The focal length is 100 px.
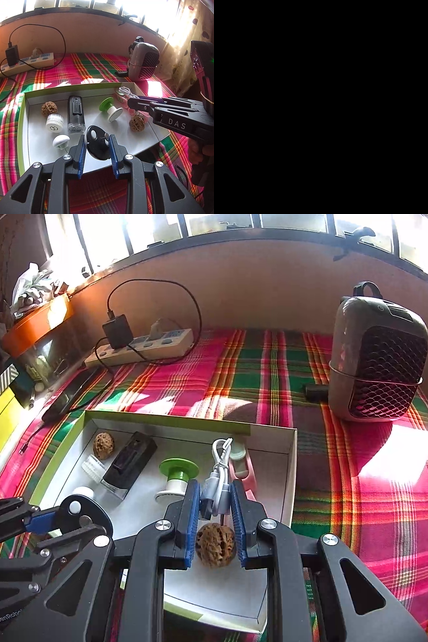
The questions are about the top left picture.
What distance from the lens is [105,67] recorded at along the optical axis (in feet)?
1.146

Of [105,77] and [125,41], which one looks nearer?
[105,77]

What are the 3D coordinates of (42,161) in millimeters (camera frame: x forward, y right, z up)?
(107, -91, -77)

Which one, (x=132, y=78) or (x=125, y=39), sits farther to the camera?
(x=125, y=39)

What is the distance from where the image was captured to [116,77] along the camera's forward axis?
0.316 metres

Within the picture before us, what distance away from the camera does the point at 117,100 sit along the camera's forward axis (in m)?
0.230

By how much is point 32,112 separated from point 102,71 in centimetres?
24.3

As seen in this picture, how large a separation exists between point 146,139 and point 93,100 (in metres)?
0.134

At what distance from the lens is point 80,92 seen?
0.642 feet

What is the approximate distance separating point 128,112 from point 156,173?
162 millimetres

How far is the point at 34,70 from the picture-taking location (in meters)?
0.244

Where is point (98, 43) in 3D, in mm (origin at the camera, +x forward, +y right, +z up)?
(403, -31, 298)

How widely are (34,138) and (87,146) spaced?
0.096 m

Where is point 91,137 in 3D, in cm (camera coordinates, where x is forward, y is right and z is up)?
(10.5, -1.7, -3.2)

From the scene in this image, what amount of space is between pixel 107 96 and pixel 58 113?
11.4 centimetres

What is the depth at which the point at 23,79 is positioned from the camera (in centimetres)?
20.9

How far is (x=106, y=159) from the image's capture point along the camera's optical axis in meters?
0.104

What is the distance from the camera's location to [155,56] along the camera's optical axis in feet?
0.899

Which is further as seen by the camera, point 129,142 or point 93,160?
point 129,142

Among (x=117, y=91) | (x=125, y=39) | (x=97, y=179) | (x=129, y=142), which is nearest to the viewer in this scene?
(x=97, y=179)

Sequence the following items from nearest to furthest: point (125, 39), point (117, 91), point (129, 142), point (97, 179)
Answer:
point (97, 179)
point (129, 142)
point (117, 91)
point (125, 39)

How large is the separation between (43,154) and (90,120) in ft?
0.329

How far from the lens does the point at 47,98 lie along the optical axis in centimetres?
16.9
